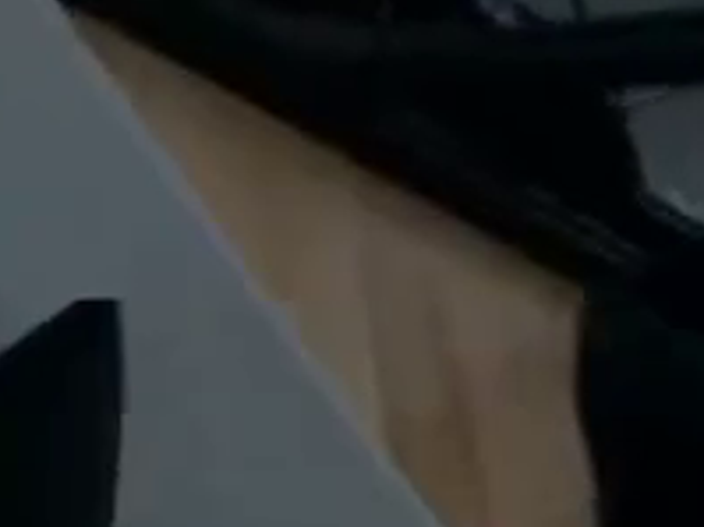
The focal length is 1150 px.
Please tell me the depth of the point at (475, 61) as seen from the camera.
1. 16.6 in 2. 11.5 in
1.
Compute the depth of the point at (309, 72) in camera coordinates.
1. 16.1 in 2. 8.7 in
1.
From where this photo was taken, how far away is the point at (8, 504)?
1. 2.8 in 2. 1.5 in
1.
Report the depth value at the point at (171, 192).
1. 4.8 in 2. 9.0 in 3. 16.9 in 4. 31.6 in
2.
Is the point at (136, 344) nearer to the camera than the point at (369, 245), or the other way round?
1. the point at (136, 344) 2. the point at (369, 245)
1.
